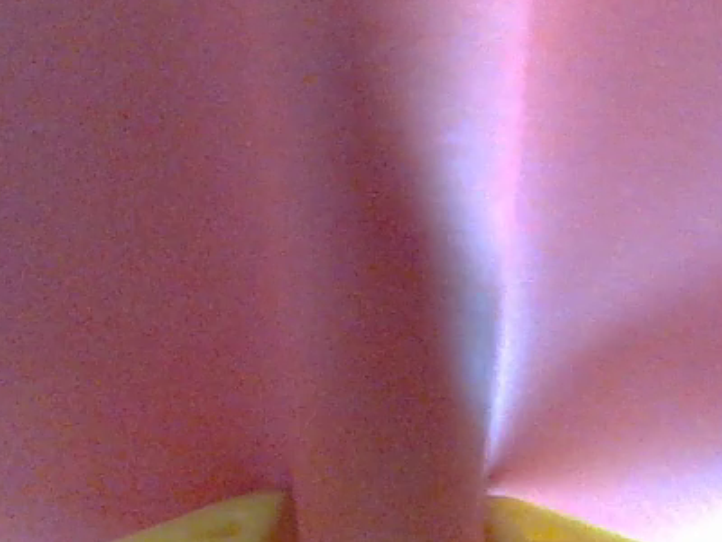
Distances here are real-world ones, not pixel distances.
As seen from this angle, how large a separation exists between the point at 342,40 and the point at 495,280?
0.106 ft

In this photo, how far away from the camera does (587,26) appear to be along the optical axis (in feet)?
0.246

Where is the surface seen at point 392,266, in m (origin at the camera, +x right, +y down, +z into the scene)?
(0.004, -0.001, 0.082)

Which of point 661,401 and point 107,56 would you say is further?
point 661,401

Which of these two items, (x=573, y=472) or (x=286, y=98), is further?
(x=573, y=472)

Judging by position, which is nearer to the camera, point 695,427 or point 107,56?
point 107,56

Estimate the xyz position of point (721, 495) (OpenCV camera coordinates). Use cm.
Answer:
(5.2, 3.2, 10.0)

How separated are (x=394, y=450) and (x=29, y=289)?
0.048 meters

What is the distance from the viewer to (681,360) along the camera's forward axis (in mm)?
91

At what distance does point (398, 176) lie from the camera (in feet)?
0.258

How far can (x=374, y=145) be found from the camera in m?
0.077

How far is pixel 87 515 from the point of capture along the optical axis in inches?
3.78

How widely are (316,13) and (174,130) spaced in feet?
0.064

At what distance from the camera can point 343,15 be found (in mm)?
72

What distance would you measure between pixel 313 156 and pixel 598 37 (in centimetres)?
3.3

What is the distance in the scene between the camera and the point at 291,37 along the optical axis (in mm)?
73

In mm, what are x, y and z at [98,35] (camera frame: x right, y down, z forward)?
(-27, -24, 72)

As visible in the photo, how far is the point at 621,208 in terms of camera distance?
83mm

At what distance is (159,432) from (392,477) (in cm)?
3.0

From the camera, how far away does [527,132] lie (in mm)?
79

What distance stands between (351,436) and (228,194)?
3.4 cm
